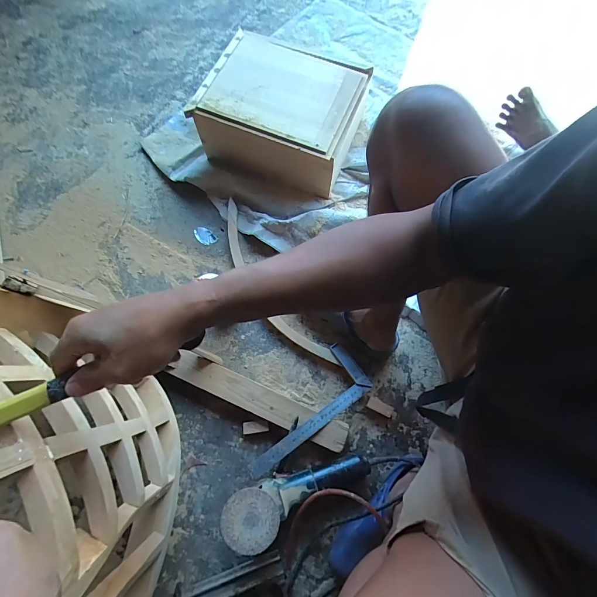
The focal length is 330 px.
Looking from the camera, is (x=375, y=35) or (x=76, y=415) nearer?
(x=76, y=415)

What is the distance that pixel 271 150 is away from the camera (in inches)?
29.81

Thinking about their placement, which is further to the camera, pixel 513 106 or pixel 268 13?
pixel 268 13

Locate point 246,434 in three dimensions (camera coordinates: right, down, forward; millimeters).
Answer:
(-107, 282, 674)

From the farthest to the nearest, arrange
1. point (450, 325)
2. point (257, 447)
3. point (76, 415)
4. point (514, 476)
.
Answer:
point (257, 447)
point (450, 325)
point (76, 415)
point (514, 476)

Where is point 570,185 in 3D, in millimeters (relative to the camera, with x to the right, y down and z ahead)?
(168, -70, 201)

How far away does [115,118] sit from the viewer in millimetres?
930

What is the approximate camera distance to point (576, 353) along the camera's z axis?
244 millimetres

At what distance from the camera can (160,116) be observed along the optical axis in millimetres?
942

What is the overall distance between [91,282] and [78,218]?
0.182 metres

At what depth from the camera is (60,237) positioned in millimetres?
812

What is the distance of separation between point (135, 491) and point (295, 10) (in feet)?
5.001

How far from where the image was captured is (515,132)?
825 millimetres

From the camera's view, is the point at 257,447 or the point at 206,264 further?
the point at 206,264

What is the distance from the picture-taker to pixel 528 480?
0.271 m

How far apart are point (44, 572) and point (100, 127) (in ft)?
3.453

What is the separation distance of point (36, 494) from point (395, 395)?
61.9 centimetres

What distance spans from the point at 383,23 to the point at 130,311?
1268 mm

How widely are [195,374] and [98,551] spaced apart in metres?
0.377

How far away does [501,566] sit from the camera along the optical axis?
30.4 cm

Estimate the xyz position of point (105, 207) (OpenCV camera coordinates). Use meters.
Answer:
(-0.499, -0.235, 0.840)

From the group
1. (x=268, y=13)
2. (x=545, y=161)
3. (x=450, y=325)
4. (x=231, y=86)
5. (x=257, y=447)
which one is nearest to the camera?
(x=545, y=161)

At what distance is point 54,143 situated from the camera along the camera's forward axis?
895mm
